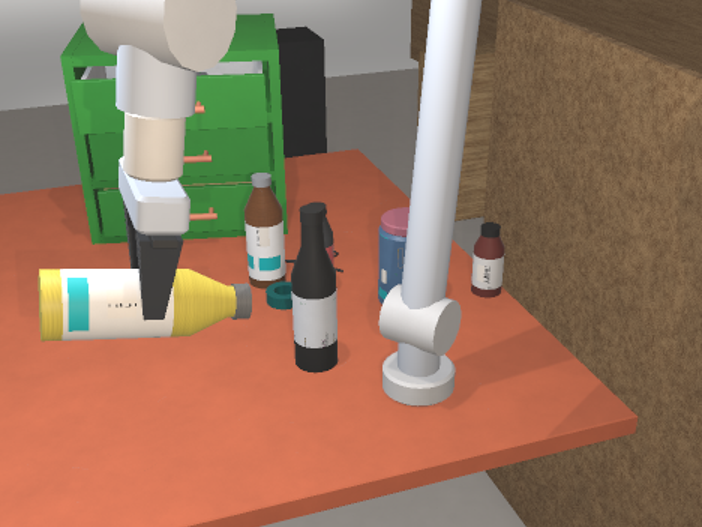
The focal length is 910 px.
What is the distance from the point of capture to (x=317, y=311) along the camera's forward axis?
120.7 centimetres

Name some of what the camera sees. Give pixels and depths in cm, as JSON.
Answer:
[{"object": "bottle", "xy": [264, 234], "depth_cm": 142.5}]

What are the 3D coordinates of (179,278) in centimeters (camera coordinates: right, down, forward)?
(-13.6, 1.2, 72.7)

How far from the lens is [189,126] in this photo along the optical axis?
1467 mm

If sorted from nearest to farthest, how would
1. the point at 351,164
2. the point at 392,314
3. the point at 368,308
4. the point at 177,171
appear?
the point at 177,171 → the point at 392,314 → the point at 368,308 → the point at 351,164

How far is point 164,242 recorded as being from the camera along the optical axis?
2.139ft

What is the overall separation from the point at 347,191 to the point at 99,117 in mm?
550

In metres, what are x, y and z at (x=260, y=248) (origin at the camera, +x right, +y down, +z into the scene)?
(-0.142, -0.023, 1.436)

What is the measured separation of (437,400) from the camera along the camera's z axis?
46.23 inches

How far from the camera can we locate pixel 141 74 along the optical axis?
648 mm

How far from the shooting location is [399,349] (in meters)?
1.179

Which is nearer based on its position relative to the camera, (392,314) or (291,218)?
(392,314)

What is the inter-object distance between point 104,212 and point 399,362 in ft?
2.187

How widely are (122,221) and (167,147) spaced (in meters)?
0.959

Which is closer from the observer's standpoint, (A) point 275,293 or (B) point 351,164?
(A) point 275,293

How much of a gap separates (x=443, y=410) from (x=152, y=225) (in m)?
0.616

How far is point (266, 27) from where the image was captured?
5.387 feet

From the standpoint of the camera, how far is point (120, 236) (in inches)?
63.86
